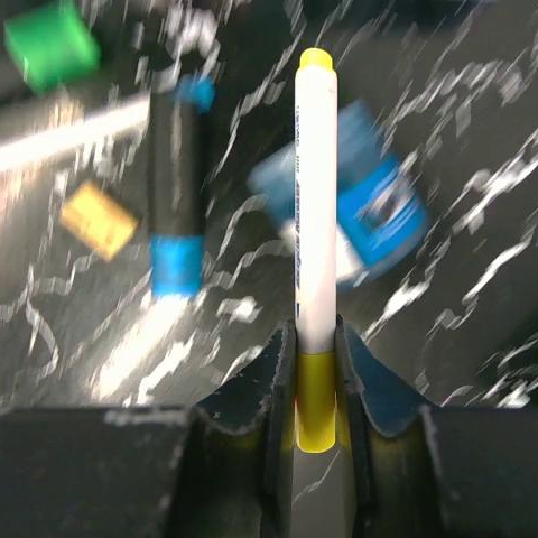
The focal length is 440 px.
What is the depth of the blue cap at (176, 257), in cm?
23.9
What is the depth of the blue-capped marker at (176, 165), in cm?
23.3
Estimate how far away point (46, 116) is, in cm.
22.0
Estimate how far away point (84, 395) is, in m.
0.25
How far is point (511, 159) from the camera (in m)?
0.28
